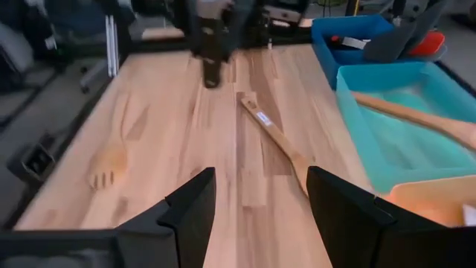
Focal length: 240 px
What forward advance puts the fingertips level with the pale wooden spatula located at [275, 138] (m)? No need to be exact. Just the number.
Answer: 0.30
Left/right offset of the pale wooden spatula located at [275, 138] with respect to the end effector (m)? No need to be exact.
Answer: right by 0.05
